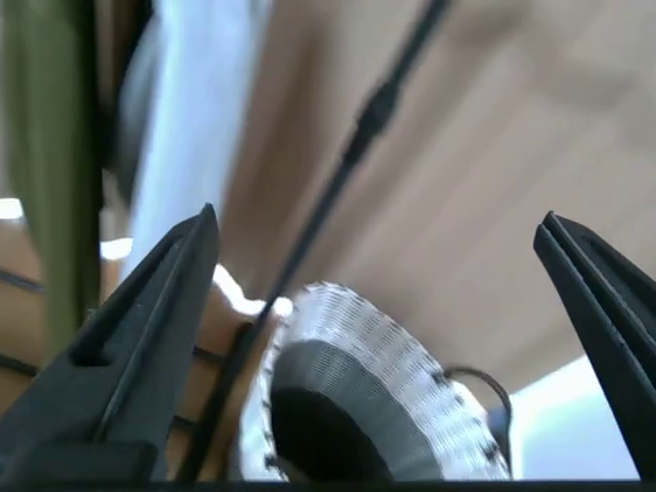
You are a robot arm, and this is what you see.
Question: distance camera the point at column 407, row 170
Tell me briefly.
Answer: It's 806 millimeters away.

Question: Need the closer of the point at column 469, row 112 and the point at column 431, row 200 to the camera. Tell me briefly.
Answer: The point at column 469, row 112 is closest.

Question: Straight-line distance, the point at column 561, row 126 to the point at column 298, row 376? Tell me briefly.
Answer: 644 millimeters

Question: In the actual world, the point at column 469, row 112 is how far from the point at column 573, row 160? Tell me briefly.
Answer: Estimated: 212 millimeters.

